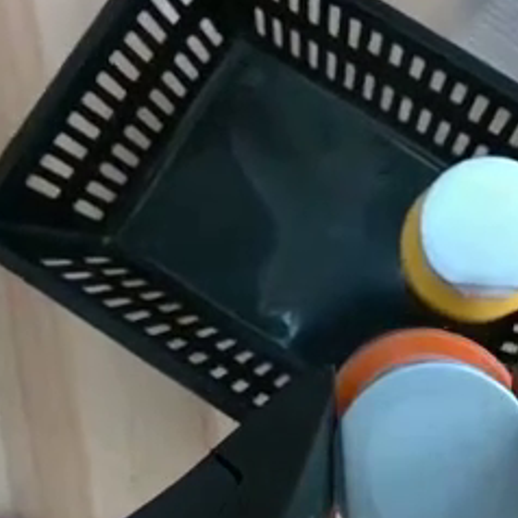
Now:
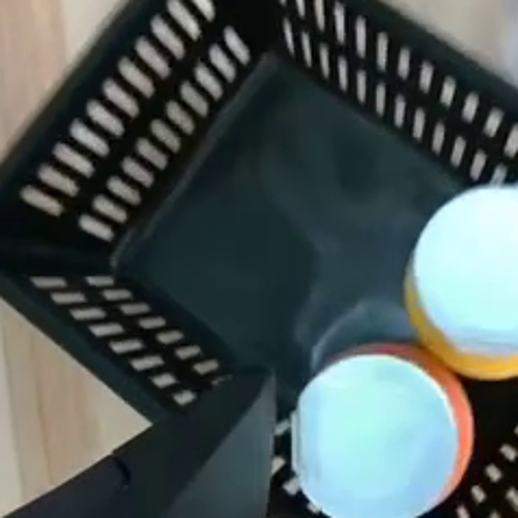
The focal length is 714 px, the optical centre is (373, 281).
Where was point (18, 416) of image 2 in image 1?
[1, 396]
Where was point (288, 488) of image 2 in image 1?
hidden
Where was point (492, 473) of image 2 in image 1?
hidden
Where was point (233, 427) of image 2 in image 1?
on the gripper
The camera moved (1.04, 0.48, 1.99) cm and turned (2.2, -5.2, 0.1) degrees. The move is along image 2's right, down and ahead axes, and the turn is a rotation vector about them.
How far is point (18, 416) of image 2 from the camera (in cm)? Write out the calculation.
Same point in image 1: (1, 396)
Lens distortion: small
Without the rotation = (1, 396) rotated by (-2.2, 5.2, -0.1) degrees = (78, 420)
Disparity in x = 78 - 18 = 60 px
Pixels from centre = 78 - 373 = -295 px
Depth = (focal length * move right - pixels from centre * move ahead) / disparity = (714 * 1.04 - (-295) * 1.99) / 60 = (742.56 - (-587.05)) / 60 = 1329.61 / 60 = 22.2 cm
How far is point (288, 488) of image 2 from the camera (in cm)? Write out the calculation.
Same point in image 1: hidden, so can't triangulate
Depth ≈ 16.6 cm
